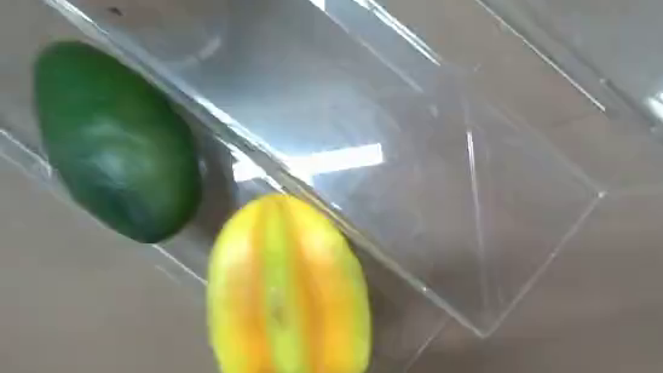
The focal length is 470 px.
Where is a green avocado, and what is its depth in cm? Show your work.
Position in the image: (115, 139)
Opposite edges: (40, 52), (183, 225)
Apparent span = √((183 - 40)² + (225 - 52)²) = 224 px
Actual span ≈ 9.4 cm
Distance from the camera = focal length × actual span / apparent span = 470 × 9.4 / 224 = 19.7 cm
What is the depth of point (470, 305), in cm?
28.7
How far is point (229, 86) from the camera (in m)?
0.27
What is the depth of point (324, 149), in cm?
27.3
